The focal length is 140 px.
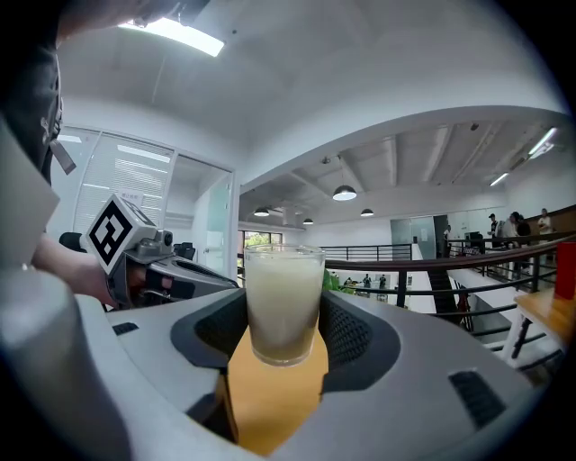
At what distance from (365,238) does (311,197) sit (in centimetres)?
319.7

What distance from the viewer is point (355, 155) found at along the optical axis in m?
3.593

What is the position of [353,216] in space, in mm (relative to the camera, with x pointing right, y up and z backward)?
(3205, 511, -6135)

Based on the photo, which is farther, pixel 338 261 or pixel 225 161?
pixel 225 161

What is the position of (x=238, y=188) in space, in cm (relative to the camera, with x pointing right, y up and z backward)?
(-81.5, 64.8, -216.7)

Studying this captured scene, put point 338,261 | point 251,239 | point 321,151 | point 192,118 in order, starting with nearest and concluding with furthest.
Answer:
point 338,261 < point 321,151 < point 192,118 < point 251,239

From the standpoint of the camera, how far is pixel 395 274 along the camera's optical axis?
16.633ft

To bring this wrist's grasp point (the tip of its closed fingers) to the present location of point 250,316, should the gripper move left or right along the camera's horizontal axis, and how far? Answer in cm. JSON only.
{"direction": "left", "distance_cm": 1.9}

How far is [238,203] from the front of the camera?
2150 millimetres

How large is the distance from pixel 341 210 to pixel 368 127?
5836 millimetres

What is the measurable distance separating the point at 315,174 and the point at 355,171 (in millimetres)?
1560

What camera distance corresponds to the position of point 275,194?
574.4 cm

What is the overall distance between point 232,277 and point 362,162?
486.1 centimetres

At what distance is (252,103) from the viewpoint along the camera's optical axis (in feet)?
6.167

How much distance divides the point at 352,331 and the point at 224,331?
0.229ft

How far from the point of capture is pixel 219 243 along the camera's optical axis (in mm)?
2159

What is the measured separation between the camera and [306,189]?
211.75 inches

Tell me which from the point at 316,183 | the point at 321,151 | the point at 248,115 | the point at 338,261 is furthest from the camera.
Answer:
the point at 316,183

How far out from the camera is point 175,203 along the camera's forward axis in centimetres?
161.1

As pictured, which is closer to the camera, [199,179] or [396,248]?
[199,179]

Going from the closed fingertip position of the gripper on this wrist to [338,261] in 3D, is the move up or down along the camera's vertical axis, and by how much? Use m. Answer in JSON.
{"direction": "down", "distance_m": 0.251}

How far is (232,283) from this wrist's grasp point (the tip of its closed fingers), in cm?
8.2

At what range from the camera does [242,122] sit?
2246mm

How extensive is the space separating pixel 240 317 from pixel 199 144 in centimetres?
245.0

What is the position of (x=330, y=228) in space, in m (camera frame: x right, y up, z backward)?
(2.263, -0.056, -6.762)

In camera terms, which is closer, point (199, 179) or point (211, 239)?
point (199, 179)

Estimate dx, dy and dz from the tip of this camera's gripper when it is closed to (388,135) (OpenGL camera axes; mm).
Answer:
(998, 946, -882)
